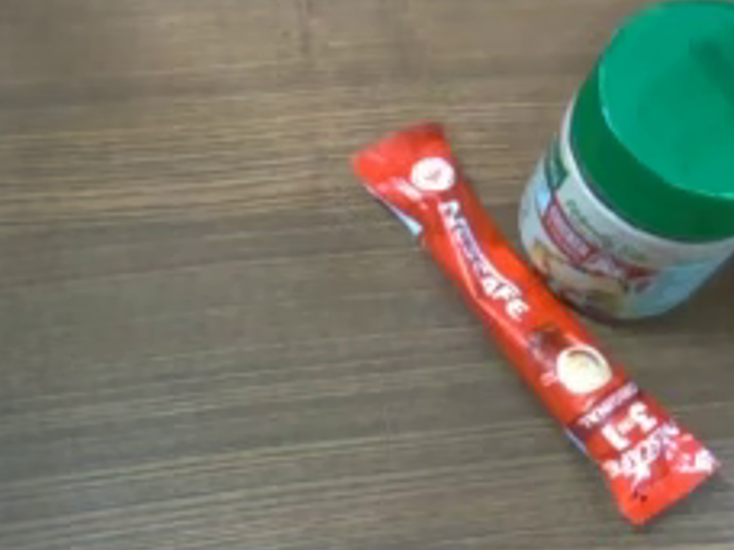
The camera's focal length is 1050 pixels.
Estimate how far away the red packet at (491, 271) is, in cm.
34.9
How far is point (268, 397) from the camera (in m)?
0.34
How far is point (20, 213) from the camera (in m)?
0.36
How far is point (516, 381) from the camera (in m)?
0.34
